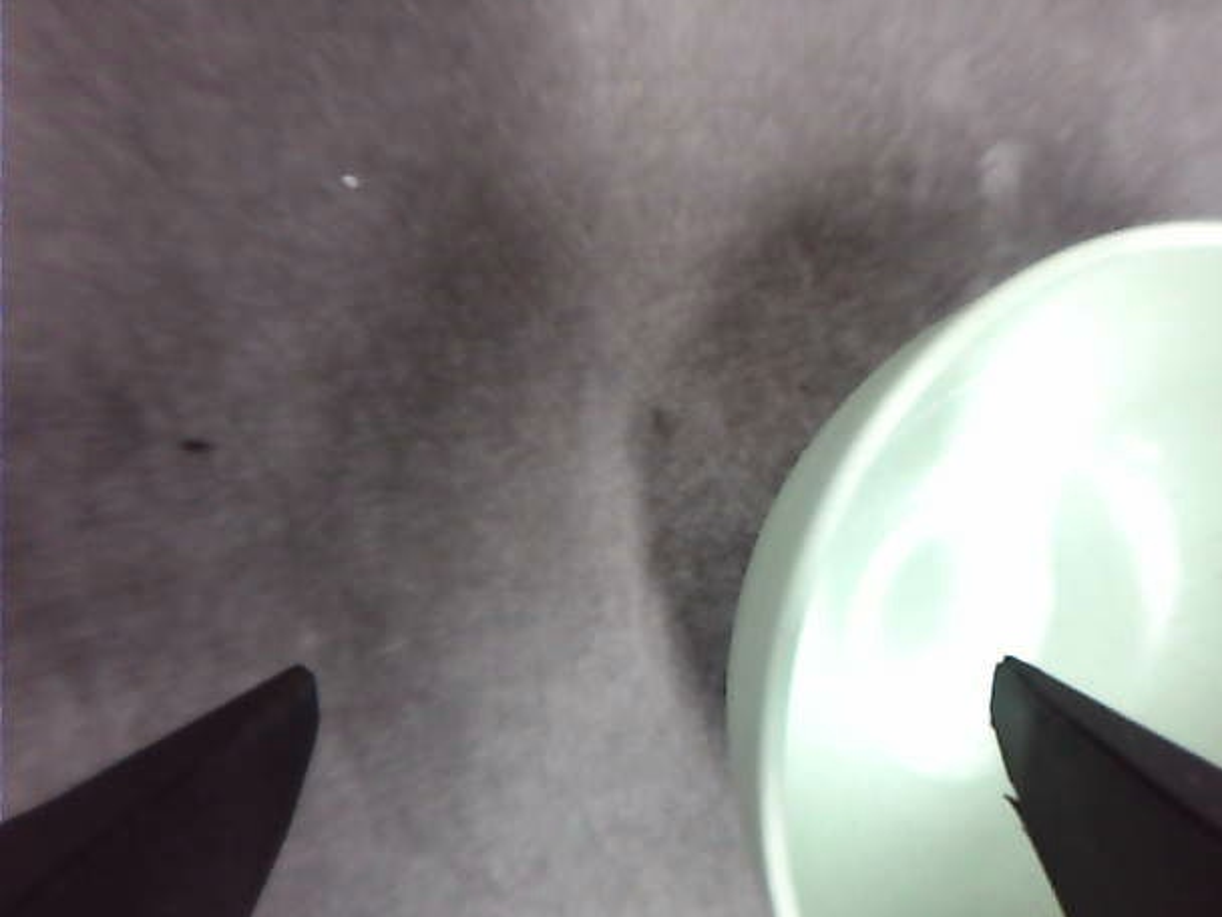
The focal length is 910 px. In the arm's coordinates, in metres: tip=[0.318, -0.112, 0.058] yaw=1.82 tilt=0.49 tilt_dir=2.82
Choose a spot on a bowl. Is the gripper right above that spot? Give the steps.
Bowl: at (1048, 487)
Where the gripper would land: (607, 648)
Offset right in the picture ~ 0.082 m
Offset up in the picture ~ 0.028 m
Picture right, in the arm's axes = (cos(yaw), sin(yaw)) = (cos(1.82), sin(1.82)) = (-0.247, 0.969)
Picture up, in the arm's axes = (-sin(yaw), cos(yaw)) = (-0.969, -0.247)
Move = offset right * picture right + offset up * picture up = 0.082 * (-0.247, 0.969) + 0.028 * (-0.969, -0.247) = (-0.047, 0.073) m
New position = tip + move = (0.318, -0.112) + (-0.047, 0.073) = (0.271, -0.039) m
Length of the move = sqrt((-0.047)**2 + 0.073**2) = 0.087 m
Lined up (within 0.02 m)? 0.087 >= 0.02, so no
